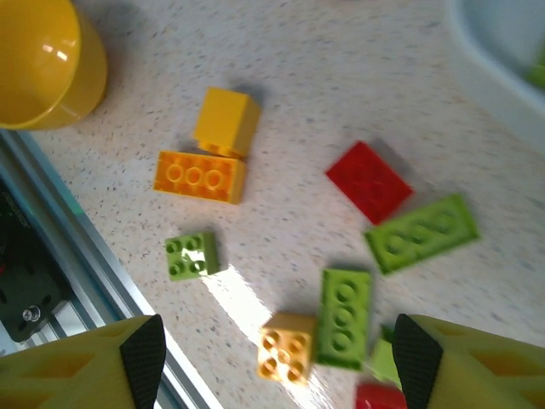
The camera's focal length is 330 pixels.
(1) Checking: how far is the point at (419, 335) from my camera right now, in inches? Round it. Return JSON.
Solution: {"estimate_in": 3}
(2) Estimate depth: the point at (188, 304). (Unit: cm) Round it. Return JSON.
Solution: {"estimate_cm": 26}
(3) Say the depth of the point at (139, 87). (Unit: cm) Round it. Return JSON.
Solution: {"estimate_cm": 28}
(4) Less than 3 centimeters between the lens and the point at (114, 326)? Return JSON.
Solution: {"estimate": false}
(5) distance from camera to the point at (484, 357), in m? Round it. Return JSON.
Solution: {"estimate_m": 0.07}
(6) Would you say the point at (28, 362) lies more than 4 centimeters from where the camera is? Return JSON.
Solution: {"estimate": true}
